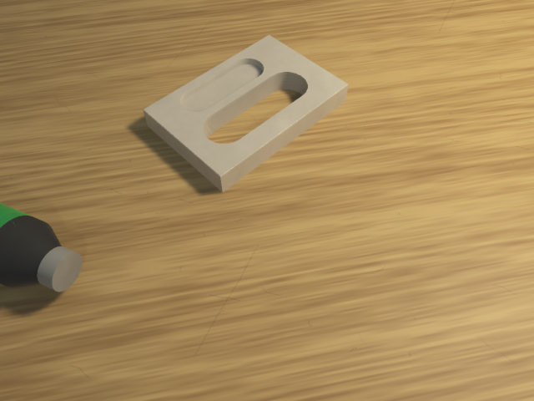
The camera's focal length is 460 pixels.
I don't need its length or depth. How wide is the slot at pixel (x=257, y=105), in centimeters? 4 cm.
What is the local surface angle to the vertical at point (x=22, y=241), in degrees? 61 deg.
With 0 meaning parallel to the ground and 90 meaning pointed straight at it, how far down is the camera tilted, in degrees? 55 deg.
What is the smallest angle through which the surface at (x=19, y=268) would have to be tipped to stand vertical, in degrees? 35 deg.
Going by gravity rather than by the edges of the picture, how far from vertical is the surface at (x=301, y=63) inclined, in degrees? 90 deg.
